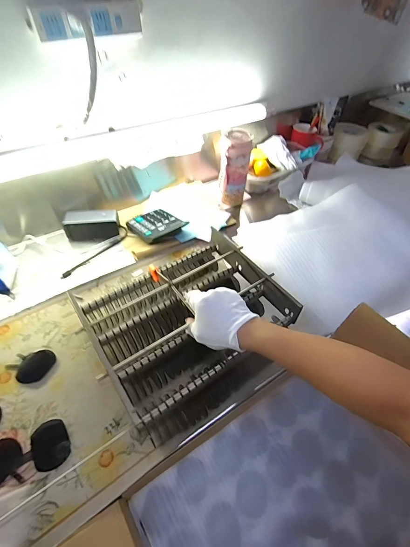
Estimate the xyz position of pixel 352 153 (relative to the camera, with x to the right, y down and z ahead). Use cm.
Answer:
(56.0, -45.4, 108.9)

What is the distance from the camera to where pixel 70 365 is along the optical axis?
0.50 meters

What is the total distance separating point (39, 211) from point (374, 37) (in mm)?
1230

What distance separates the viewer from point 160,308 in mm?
511

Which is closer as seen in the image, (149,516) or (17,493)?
(17,493)

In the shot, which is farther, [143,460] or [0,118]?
[0,118]

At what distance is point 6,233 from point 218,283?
579 millimetres

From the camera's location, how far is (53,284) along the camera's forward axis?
63.0cm

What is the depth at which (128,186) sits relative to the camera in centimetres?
90.3

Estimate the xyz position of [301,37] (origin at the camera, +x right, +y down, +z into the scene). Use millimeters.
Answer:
(304, -745, 903)

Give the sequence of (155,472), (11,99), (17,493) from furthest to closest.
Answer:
(11,99), (155,472), (17,493)

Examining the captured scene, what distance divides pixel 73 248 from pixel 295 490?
670 millimetres

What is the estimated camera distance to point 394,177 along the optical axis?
0.97 meters

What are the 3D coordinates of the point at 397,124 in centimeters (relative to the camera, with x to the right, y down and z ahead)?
(77.4, -60.2, 115.5)

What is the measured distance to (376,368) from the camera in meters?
0.33

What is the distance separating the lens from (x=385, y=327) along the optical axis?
1.506ft

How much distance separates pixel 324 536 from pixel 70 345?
50.4 cm

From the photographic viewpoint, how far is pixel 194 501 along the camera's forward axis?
0.43 metres

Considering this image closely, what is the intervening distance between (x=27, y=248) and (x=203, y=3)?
690mm

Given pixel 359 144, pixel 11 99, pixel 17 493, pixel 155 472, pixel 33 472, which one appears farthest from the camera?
pixel 359 144

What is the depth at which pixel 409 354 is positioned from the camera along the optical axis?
0.44 metres

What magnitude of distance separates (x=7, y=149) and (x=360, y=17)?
111.9 centimetres

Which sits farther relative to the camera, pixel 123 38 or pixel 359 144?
pixel 359 144
